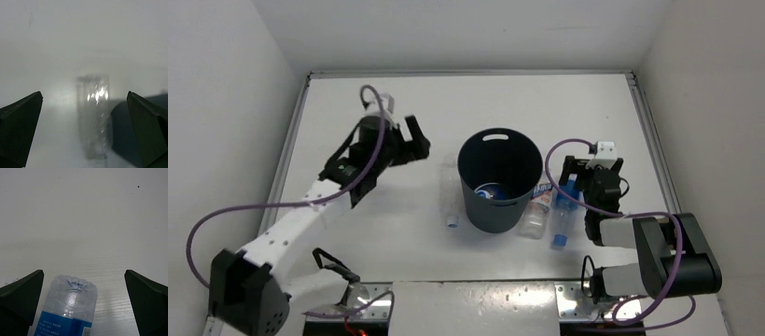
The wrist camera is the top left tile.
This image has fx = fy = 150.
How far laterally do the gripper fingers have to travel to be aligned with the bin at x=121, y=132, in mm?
74 millimeters right
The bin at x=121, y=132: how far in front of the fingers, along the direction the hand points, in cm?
3.3 centimeters
